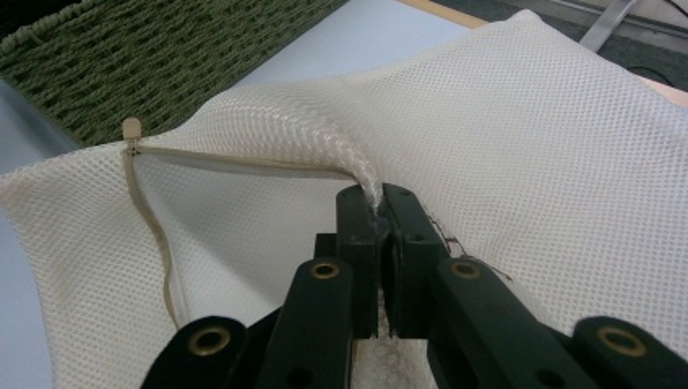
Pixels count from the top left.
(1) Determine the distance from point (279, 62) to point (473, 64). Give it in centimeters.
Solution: 18.7 centimeters
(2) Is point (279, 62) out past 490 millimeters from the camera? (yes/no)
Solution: No
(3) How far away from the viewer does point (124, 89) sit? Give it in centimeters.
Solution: 27.2 centimeters
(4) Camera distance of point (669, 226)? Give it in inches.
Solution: 9.1 inches
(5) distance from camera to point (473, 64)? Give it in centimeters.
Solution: 31.7 centimeters
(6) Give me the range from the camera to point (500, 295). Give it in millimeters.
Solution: 64 millimeters
